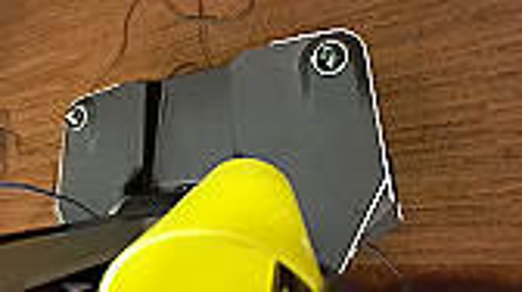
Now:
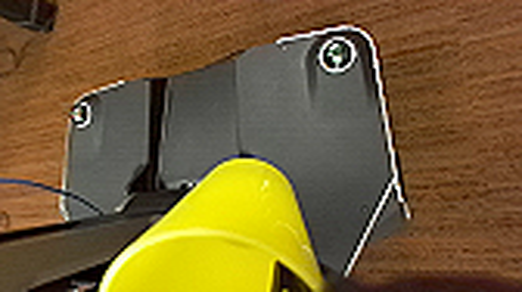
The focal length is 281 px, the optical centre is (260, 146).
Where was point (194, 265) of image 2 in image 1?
moved
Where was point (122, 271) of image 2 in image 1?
on the gripper
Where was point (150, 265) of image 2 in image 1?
on the gripper
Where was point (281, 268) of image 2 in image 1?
on the gripper
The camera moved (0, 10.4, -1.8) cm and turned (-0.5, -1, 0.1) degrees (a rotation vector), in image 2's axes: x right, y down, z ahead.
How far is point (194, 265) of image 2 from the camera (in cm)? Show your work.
Match in image 1: it moved, so can't triangulate
Depth by eye ~ 13.6 cm
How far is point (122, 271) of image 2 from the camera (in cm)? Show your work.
Match in image 1: it moves with the camera, so can't triangulate
Depth by eye ~ 10.4 cm
